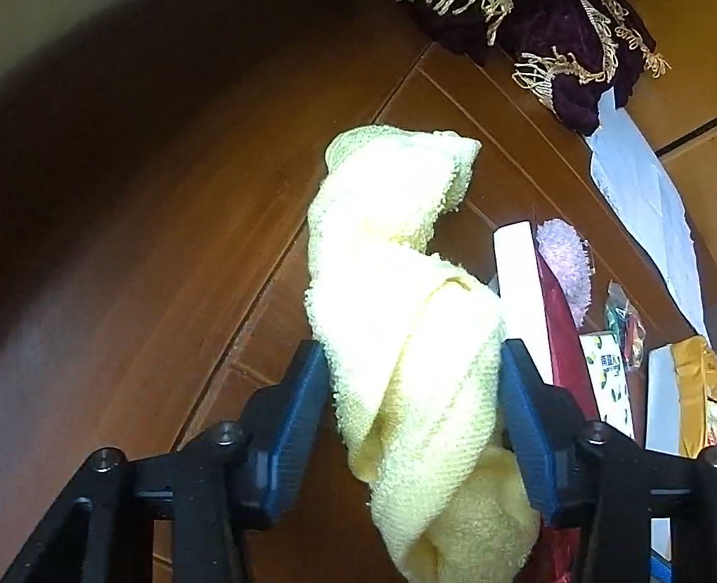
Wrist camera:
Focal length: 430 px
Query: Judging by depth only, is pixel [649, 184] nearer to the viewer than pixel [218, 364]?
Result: no
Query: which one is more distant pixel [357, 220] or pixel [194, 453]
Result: pixel [357, 220]
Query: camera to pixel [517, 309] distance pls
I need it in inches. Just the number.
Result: 5
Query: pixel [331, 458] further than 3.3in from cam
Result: yes
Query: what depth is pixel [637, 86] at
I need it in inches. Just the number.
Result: 19
